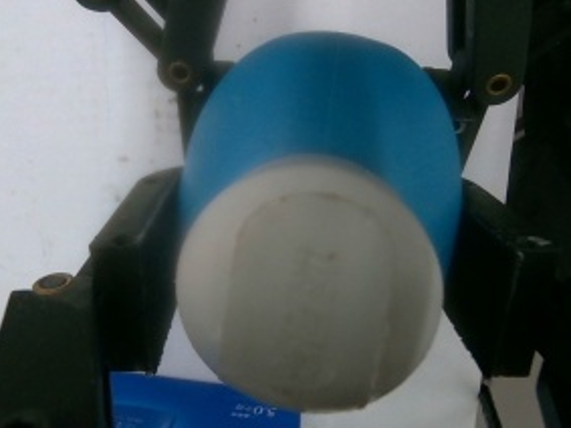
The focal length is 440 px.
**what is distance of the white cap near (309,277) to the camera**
6.1 cm

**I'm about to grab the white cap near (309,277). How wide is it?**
3.8 cm

